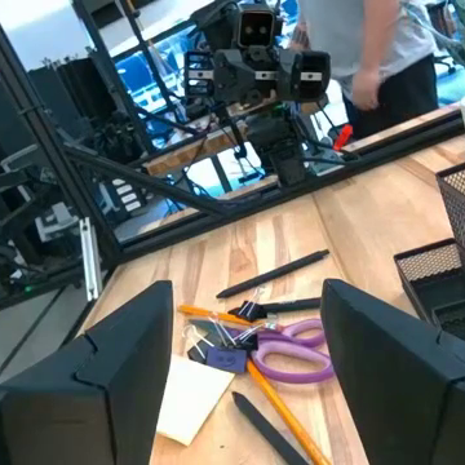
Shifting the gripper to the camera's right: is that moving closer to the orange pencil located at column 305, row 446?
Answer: yes
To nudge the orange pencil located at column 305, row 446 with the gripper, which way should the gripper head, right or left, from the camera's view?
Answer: right
